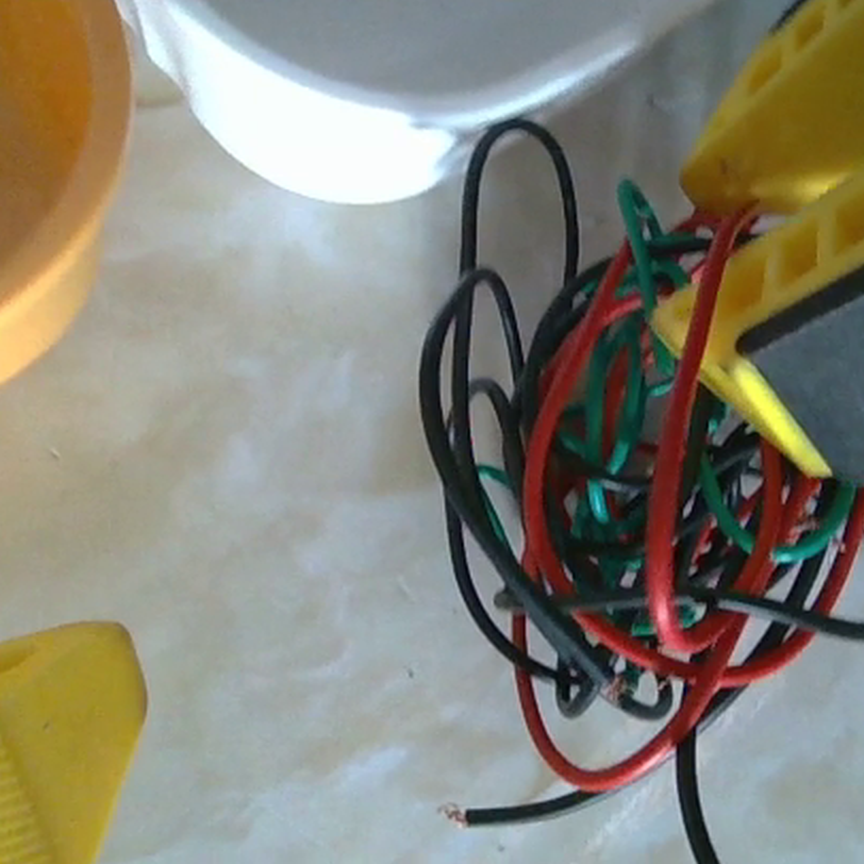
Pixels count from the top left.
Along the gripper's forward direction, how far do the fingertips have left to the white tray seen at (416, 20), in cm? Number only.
17.3
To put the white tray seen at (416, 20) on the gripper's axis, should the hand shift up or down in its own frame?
up
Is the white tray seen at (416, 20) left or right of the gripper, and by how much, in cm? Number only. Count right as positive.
-3.8
